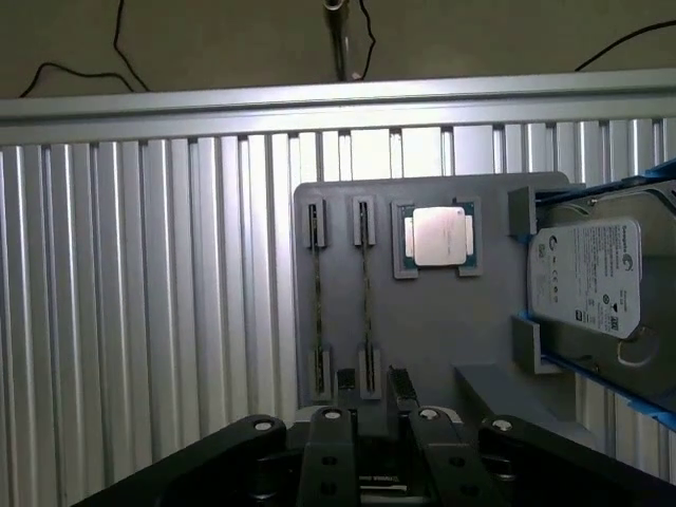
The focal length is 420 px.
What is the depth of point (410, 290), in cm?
31.3
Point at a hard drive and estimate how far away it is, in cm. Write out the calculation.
Pixel: (608, 322)
Endpoints: (602, 188), (602, 379)
Span in the image = 379 - 188 = 191 px
Real span ≈ 10.2 cm
Distance = focal length * real span / span in the image = 420 * 10.2 / 191 = 22.4 cm
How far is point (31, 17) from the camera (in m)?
1.216
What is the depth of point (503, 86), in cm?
31.7
